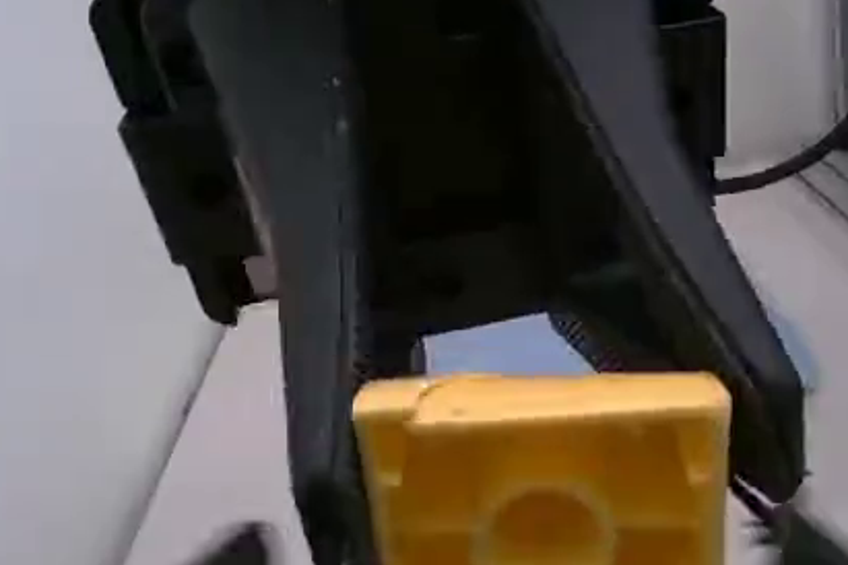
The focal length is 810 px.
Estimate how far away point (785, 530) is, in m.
0.086
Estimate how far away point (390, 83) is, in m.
0.129
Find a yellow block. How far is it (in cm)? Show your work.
Pixel: (549, 518)
Endpoints: (384, 561), (721, 561)
Size in the image = 721 - 384 = 337 px
True size ~ 3.0 cm
Depth = focal length * true size / size in the image = 810 * 3.0 / 337 = 7.2 cm
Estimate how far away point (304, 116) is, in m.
0.100
